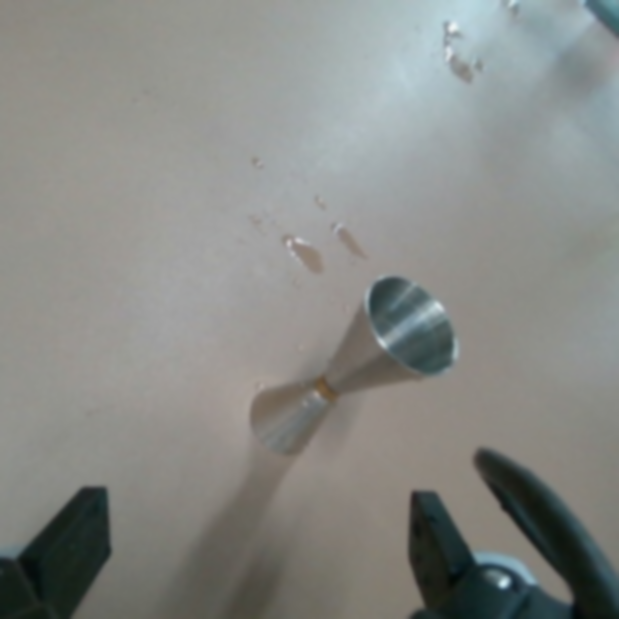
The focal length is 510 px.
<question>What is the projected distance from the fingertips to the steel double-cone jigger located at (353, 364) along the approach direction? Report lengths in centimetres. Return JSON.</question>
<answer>{"result_cm": 6.1}</answer>
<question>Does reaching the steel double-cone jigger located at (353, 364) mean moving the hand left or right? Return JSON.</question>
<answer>{"result": "right"}</answer>
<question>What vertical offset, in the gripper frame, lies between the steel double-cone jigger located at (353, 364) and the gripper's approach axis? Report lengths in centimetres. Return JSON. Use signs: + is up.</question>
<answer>{"up_cm": 3.9}</answer>
